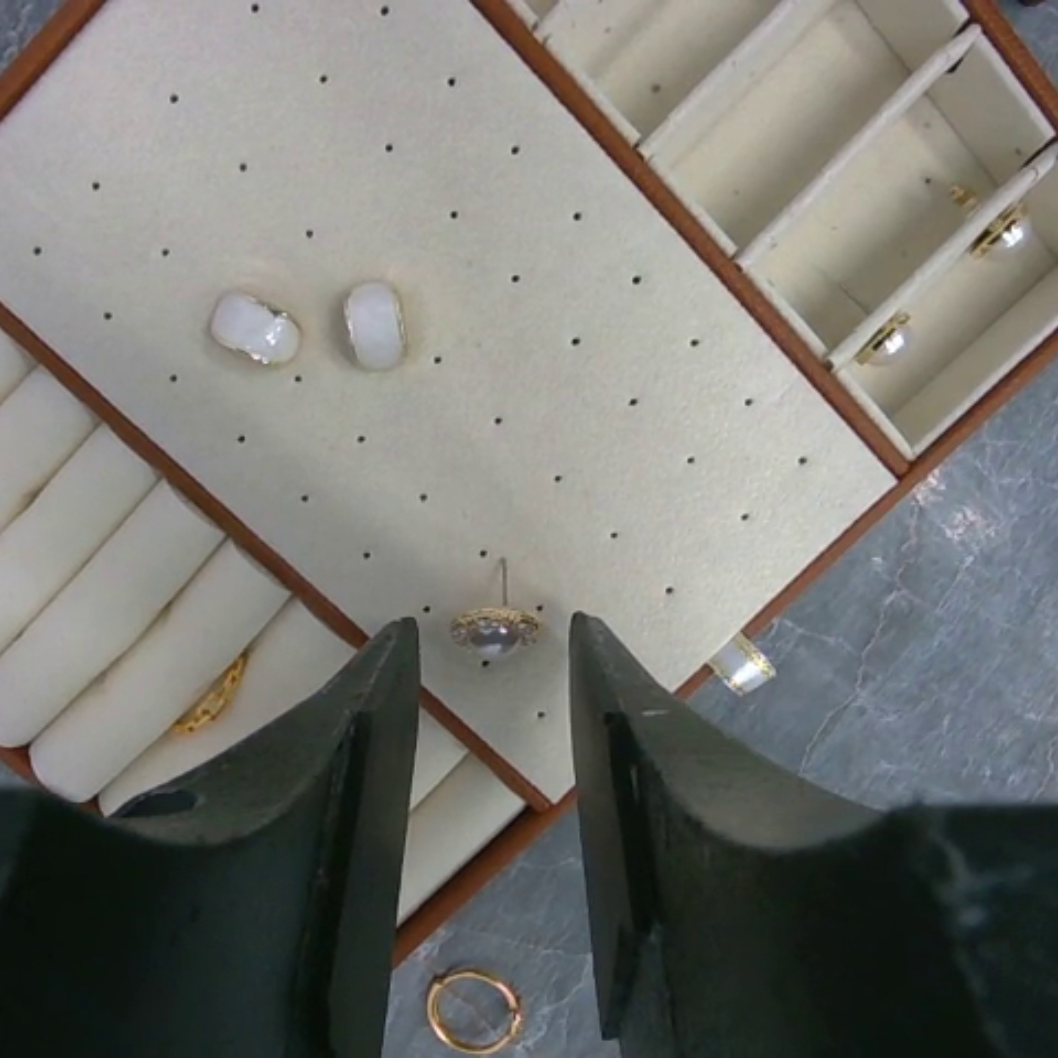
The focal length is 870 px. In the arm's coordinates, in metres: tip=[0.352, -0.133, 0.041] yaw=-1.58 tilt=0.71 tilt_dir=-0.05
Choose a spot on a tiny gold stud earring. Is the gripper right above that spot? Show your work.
Tiny gold stud earring: pixel (492, 633)
Going straight down, the gripper lands at: (492, 641)
Gap right in the image ≈ 0.000 m
Gap up in the image ≈ 0.002 m
Image right, in the arm's axes = (cos(yaw), sin(yaw)) = (cos(-1.58), sin(-1.58)) = (-0.009, -1.000)
Image up, in the arm's axes = (-sin(yaw), cos(yaw)) = (1.000, -0.009)
Move = gap right × image right + gap up × image up = 0.000 × (-0.009, -1.000) + 0.002 × (1.000, -0.009) = (0.002, 0.000) m
Target = tip + move = (0.352, -0.133) + (0.002, 0.000) = (0.354, -0.133) m
Length of the move = √(0.002² + 0.000²) = 0.002 m
Lined up (within 0.02 m)? 0.002 < 0.02, so yes
